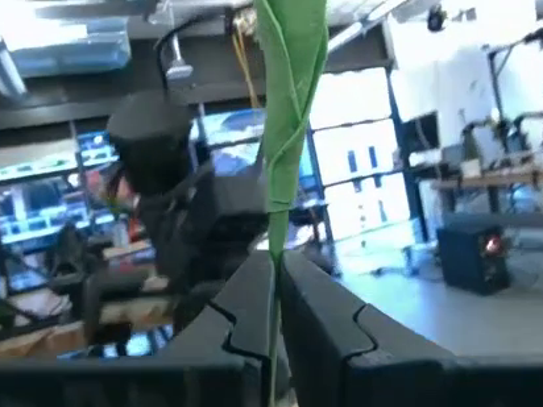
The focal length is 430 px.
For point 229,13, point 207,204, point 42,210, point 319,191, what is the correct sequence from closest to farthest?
point 207,204 → point 42,210 → point 229,13 → point 319,191

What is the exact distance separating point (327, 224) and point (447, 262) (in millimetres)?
1542

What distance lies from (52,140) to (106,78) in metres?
0.78

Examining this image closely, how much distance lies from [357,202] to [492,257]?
6.027ft

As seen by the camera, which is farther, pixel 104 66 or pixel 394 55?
pixel 394 55

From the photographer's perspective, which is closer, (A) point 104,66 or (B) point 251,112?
(A) point 104,66

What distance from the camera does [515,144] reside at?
3407 millimetres

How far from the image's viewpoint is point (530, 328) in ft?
8.11

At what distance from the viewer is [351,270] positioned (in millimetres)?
4482

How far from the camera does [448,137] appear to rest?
4.18m

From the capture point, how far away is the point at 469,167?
3.49 metres

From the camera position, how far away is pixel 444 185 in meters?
3.63

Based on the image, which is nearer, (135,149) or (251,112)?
(135,149)

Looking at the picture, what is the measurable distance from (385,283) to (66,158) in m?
3.06

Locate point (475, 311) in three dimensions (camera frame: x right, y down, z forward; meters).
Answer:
(1.326, 0.705, 2.868)

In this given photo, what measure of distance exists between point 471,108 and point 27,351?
167.78 inches

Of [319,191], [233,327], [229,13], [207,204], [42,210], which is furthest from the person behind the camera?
[319,191]

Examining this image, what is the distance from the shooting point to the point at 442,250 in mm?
3456

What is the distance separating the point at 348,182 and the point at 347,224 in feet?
1.54

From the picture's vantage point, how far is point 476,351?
2.33 meters

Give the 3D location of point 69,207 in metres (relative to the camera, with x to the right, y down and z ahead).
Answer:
(-1.800, 0.035, 3.681)

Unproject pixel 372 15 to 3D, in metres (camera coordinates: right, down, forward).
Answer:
(1.092, -2.053, 4.689)

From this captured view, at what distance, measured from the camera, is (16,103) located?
3647 mm
